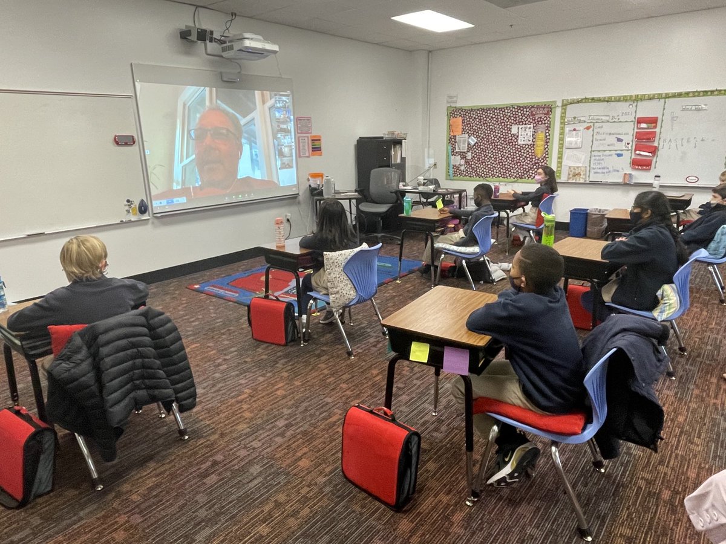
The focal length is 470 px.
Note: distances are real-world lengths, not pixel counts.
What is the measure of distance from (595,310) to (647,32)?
5148 millimetres

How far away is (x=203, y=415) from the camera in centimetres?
270

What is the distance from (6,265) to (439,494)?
4.12 metres

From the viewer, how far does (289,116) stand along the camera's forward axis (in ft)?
20.6

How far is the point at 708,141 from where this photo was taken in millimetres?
6117

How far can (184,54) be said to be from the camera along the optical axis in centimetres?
509

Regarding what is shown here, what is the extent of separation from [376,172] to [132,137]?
340 centimetres

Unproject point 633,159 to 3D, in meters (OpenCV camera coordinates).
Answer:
(3.85, -1.60, 6.68)

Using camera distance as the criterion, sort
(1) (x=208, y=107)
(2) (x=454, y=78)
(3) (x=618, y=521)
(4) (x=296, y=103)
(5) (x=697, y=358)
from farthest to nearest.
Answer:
(2) (x=454, y=78), (4) (x=296, y=103), (1) (x=208, y=107), (5) (x=697, y=358), (3) (x=618, y=521)

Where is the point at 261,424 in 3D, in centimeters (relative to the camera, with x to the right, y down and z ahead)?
(-57, 85, 261)

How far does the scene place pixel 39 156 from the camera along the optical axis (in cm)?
411

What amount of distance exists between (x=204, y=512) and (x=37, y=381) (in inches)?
43.5

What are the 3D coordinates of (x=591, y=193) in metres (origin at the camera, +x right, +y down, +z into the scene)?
(3.48, -1.20, 7.15)

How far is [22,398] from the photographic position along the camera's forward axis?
2.92 meters

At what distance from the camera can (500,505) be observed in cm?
198

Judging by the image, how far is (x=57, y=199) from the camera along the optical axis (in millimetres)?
4277

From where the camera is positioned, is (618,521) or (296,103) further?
(296,103)

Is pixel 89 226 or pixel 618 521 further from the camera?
pixel 89 226

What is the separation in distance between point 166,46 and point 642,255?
191 inches

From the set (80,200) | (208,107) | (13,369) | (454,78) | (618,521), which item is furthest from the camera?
(454,78)

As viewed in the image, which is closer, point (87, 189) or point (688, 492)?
point (688, 492)

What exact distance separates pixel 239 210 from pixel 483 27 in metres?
4.16

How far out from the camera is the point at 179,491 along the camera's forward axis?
6.94 feet
